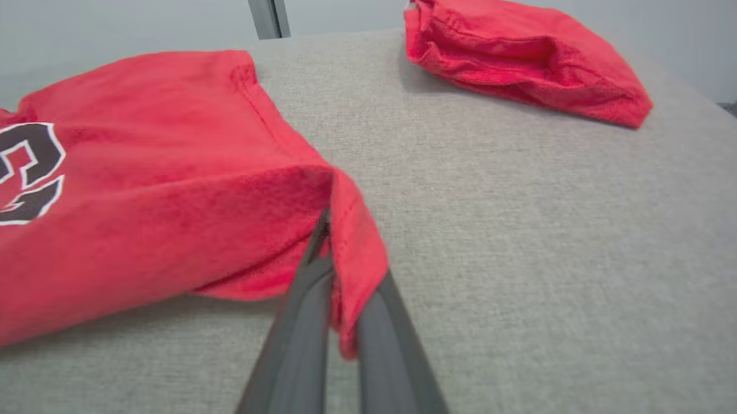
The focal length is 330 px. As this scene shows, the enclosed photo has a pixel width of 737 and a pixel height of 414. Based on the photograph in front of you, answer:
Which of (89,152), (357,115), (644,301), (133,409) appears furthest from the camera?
(357,115)

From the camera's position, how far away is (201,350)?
126 mm

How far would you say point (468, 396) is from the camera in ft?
0.39

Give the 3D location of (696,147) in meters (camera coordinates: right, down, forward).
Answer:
(0.198, -0.036, 0.198)

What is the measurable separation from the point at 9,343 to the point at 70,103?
157mm

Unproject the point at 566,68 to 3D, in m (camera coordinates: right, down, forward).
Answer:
(0.119, -0.084, 0.196)

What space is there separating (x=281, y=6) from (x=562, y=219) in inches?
23.18

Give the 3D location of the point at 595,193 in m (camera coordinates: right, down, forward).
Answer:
(0.118, -0.007, 0.174)

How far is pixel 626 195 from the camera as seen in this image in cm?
17.3

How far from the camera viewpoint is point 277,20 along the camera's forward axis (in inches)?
22.64

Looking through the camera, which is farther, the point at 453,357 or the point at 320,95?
the point at 320,95

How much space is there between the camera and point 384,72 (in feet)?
0.84

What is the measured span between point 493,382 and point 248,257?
106 mm

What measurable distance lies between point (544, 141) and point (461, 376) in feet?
0.48

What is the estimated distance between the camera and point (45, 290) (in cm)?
11.6

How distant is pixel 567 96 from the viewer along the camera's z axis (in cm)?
20.1

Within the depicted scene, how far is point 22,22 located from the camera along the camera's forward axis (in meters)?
0.53

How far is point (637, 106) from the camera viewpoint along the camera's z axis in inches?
8.01

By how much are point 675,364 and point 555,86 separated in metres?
0.15

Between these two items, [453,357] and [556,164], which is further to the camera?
[556,164]

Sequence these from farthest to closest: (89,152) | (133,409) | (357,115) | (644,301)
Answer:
(357,115) → (89,152) → (644,301) → (133,409)

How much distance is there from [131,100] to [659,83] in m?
0.38

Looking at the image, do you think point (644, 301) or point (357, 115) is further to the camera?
point (357, 115)
